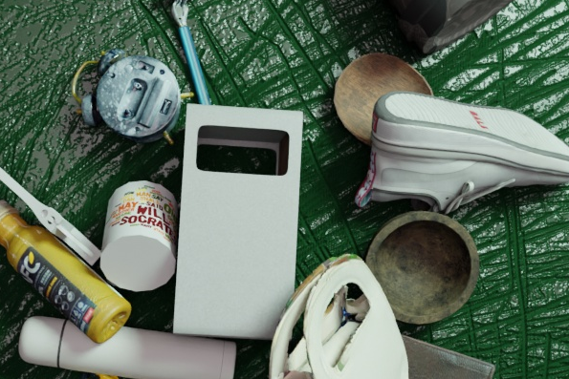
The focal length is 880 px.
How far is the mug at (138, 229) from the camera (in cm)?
91.0
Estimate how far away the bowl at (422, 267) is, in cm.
94.6
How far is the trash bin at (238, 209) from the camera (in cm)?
90.9
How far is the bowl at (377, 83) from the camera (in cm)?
97.5
